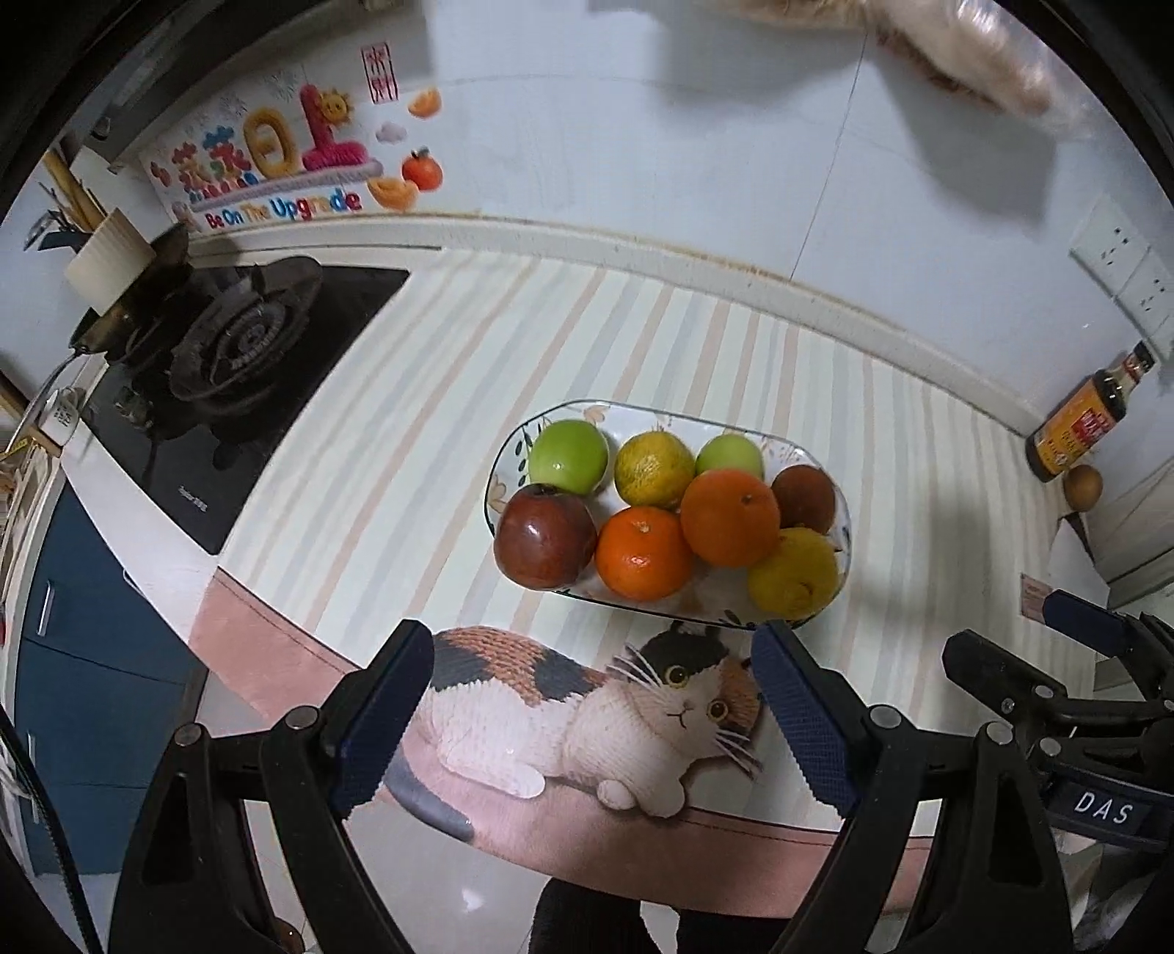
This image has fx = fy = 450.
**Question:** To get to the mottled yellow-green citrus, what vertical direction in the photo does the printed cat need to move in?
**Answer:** Up.

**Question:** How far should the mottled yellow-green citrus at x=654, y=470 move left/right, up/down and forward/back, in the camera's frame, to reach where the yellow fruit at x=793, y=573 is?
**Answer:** 8.2 centimeters right, 6.4 centimeters down and 4.2 centimeters back.

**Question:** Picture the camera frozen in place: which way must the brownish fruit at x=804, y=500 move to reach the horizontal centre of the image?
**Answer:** Left.

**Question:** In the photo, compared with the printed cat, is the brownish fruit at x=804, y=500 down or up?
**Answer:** Up.

